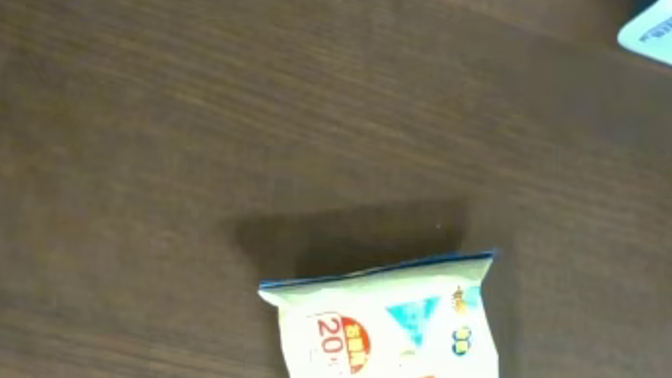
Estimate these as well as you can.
### How far does pixel (x=365, y=242) lie from the point of view of this shot?
roughly 38 cm

### Is pixel (x=427, y=318) further away from the camera than pixel (x=503, y=100)?
no

### What's the camera depth reading for pixel (x=643, y=207)?
roughly 42 cm

### How far into the scene is pixel (x=462, y=297), counting from the camera?
roughly 35 cm

### Let me know the depth of pixel (x=308, y=57).
roughly 38 cm

